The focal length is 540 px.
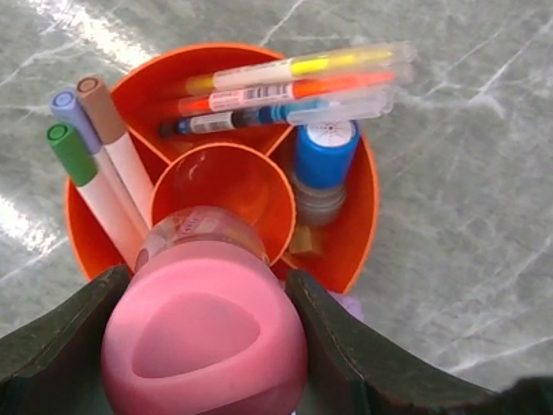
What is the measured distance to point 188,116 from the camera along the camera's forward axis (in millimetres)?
284

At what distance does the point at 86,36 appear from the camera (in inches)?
12.98

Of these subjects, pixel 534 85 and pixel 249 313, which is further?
pixel 534 85

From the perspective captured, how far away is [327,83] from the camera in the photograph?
23.5 cm

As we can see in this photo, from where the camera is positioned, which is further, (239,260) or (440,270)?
(440,270)

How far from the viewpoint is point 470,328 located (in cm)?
36.9

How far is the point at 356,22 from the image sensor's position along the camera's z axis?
343 mm

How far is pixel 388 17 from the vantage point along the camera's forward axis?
34.4cm

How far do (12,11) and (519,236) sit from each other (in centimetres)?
35.8

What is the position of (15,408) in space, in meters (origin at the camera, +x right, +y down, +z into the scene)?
(-0.034, 0.026, 0.066)

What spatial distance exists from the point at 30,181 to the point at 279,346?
28.3cm

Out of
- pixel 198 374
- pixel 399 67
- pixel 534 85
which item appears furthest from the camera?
pixel 534 85

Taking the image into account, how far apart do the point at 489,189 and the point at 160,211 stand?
0.750ft

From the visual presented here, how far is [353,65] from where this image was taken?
0.220 m

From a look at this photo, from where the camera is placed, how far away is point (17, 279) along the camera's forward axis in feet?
1.119

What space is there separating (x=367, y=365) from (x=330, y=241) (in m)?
0.211

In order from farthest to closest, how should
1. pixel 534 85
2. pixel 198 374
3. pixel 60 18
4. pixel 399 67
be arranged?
pixel 534 85 → pixel 60 18 → pixel 399 67 → pixel 198 374

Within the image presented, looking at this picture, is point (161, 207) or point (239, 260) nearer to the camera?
point (239, 260)

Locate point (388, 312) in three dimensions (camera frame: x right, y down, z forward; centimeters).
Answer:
(7.4, 7.0, 36.3)

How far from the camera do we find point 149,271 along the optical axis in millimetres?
115

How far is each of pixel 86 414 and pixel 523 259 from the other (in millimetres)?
334

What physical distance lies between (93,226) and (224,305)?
0.174m

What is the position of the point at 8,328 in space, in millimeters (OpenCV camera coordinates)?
(-181, 82, 344)
